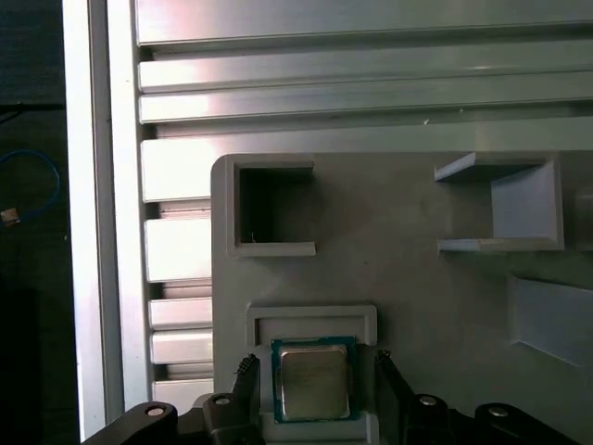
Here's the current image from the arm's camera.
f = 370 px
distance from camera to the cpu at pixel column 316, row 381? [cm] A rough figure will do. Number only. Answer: 16
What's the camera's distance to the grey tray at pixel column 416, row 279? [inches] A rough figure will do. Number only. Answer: 7
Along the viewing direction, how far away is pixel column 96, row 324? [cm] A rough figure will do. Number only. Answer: 18
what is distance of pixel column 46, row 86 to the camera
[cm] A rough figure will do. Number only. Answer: 105
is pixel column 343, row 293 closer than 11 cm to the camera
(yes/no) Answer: no
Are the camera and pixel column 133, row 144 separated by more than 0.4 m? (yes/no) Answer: no
